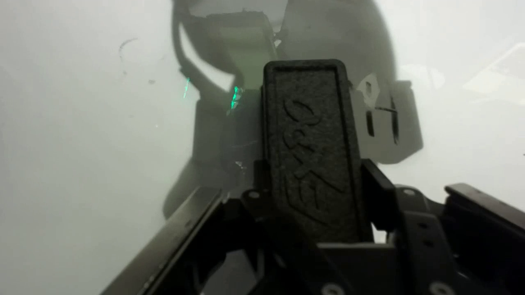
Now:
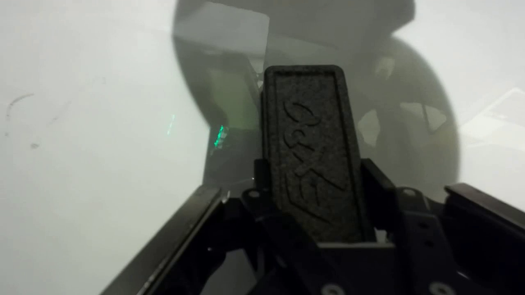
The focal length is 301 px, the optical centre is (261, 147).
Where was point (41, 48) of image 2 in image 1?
out of view
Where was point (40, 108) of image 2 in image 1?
[148, 53]
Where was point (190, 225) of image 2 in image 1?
on the gripper
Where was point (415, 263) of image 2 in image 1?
on the gripper
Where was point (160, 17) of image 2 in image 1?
out of view
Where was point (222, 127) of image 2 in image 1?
moved
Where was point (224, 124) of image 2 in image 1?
moved
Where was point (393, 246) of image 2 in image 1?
on the gripper
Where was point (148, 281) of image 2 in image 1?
on the gripper
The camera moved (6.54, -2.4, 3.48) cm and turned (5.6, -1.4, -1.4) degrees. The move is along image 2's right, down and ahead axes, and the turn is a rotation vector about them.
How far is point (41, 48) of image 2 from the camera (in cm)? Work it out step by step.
Same point in image 1: out of view, so can't triangulate
Estimated depth ≈ 21.2 cm
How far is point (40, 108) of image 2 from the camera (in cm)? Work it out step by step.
Same point in image 1: (148, 53)
Lens distortion: small
With the camera's turn undone = (148, 53) rotated by (-5.6, 1.4, 1.4) degrees = (161, 83)
Parallax in x = 161 − 40 = 121 px
Pixels from centre = 161 − 261 = -100 px
Depth = (focal length × move right − pixels from centre × move ahead) ÷ parallax = (301 × 6.54 − (-100) × 3.48) ÷ 121 = (1968.54 − (-348)) ÷ 121 = 2316.54 ÷ 121 = 19.1 cm
